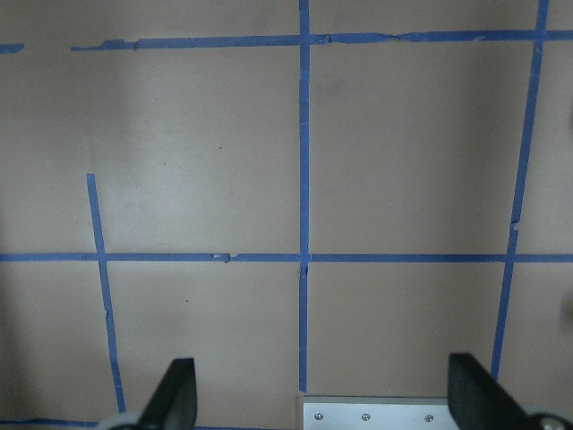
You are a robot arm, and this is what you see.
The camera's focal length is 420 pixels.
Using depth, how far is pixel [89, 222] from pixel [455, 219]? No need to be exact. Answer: 426 millimeters
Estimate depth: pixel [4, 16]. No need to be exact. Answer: 435 millimeters
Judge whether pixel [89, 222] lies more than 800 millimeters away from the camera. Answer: Nope
